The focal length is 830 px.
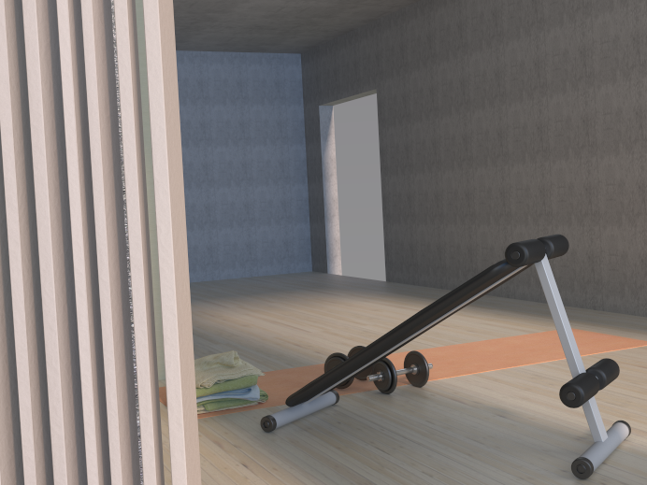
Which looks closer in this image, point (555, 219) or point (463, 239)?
point (555, 219)

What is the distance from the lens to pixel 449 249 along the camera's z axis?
7782 mm

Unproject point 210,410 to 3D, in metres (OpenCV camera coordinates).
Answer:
(-0.50, 0.74, 3.66)

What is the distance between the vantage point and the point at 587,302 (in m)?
6.20

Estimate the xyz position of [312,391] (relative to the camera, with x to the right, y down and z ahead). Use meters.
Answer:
(-0.04, 0.59, 3.28)

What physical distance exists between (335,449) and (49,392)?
2366 millimetres

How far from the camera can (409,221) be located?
8374 mm

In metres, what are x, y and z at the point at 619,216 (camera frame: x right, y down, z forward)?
(2.07, -0.18, 5.85)

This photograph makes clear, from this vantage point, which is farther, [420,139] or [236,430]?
[420,139]

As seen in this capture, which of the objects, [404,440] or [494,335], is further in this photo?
[494,335]

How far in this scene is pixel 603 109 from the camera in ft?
19.4

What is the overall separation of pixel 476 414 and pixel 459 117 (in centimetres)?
447

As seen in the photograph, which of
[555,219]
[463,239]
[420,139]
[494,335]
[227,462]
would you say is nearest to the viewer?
[227,462]

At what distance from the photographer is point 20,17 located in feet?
2.64

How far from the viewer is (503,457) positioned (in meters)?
2.89

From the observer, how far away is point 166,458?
305cm

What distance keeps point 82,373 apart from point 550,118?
19.8ft

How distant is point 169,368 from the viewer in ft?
2.78

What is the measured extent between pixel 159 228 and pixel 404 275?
7781 mm

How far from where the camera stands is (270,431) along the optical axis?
3.31 metres

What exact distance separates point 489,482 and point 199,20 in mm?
6561

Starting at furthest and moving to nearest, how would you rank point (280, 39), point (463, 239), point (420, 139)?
point (280, 39) > point (420, 139) > point (463, 239)

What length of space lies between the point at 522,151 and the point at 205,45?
4373 millimetres
